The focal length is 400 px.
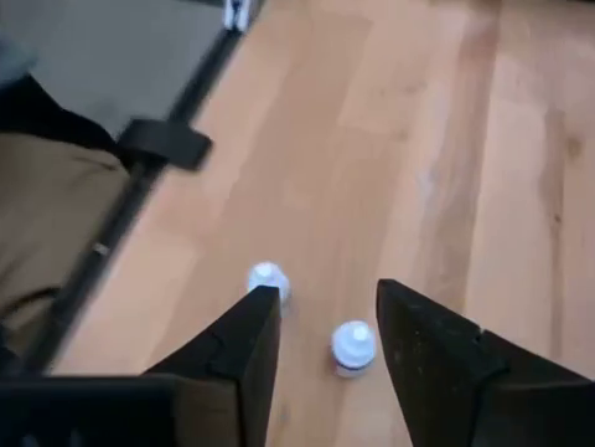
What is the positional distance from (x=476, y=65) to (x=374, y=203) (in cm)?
14.1

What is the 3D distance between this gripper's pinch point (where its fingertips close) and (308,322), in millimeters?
98

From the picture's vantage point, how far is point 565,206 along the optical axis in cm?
23.1

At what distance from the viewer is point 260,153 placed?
0.25 meters

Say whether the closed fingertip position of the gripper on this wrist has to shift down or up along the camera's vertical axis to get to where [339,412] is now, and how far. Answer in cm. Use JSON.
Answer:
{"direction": "down", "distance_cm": 6.7}

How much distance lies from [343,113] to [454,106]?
7.4 centimetres

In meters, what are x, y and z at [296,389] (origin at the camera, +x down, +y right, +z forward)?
(0.077, 0.000, 0.187)

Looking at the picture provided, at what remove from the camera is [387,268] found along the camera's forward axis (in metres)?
0.21

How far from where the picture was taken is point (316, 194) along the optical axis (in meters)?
0.24

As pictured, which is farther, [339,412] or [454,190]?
[454,190]

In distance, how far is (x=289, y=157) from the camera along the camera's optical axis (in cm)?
25.1

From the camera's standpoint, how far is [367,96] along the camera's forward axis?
0.903 ft

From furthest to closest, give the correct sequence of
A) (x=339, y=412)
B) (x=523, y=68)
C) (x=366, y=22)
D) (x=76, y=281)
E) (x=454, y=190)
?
(x=366, y=22)
(x=523, y=68)
(x=454, y=190)
(x=76, y=281)
(x=339, y=412)

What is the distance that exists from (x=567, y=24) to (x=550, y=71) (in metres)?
0.06

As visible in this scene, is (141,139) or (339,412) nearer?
(339,412)

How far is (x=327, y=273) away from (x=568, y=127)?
0.613 ft

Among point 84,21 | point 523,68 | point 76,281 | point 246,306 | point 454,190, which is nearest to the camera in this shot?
point 246,306

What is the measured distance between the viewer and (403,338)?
87 millimetres

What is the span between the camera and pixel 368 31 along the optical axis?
307mm

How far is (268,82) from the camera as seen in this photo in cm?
28.3

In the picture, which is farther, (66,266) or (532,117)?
(532,117)

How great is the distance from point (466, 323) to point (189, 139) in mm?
210

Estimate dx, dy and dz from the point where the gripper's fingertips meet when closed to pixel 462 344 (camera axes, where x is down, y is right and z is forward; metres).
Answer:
(0.002, 0.020, -0.040)

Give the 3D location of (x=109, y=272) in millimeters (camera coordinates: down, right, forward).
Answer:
(27, -102, 216)

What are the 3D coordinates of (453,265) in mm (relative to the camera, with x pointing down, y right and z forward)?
(22, 83, 216)

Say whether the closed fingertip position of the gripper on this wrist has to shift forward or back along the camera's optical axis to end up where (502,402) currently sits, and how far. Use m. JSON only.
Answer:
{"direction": "back", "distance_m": 0.055}

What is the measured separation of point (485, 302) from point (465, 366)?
6.26 inches
